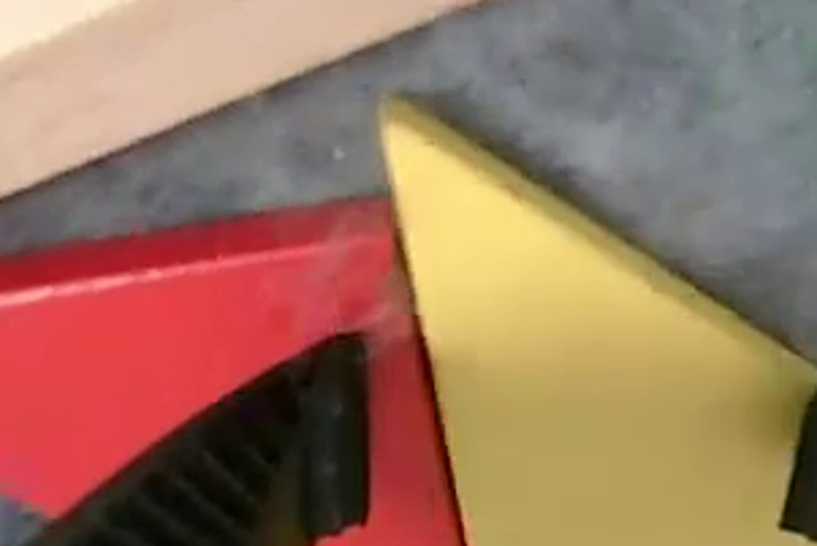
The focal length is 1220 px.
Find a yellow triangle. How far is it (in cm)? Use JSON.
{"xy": [617, 414], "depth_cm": 12.6}
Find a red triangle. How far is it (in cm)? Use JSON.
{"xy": [39, 368], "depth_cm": 12.3}
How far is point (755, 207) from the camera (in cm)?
12.4
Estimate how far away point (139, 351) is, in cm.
12.2
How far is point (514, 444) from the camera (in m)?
0.127
